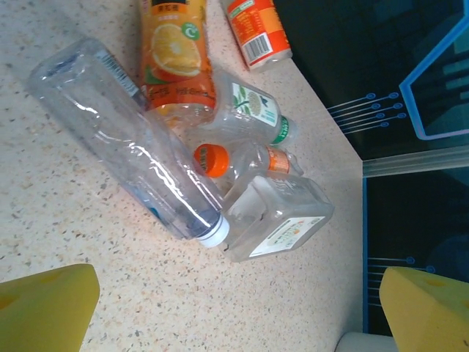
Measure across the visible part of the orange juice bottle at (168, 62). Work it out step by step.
True span ≈ 5.5 cm
Endpoints: (141, 63), (209, 62)
Span in the image = √((209 − 141)² + (63 − 62)²) = 68 px
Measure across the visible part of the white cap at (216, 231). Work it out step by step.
True span ≈ 2.9 cm
Endpoints: (203, 245), (227, 221)
Span in the image = √((227 − 203)² + (245 − 221)²) = 34 px
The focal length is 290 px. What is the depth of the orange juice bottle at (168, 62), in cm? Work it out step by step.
Depth = focal length × true span / span in the image = 290 × 5.5 / 68 = 23.5 cm
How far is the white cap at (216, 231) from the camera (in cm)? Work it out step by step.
Depth = focal length × true span / span in the image = 290 × 2.9 / 34 = 24.7 cm
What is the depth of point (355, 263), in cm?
63.9
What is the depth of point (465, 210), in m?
0.651
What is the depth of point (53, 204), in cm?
18.8
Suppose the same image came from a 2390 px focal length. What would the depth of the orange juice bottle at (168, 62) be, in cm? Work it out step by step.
Depth = focal length × true span / span in the image = 2390 × 5.5 / 68 = 193.3 cm
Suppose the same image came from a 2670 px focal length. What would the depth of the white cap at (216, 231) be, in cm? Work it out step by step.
Depth = focal length × true span / span in the image = 2670 × 2.9 / 34 = 227.7 cm
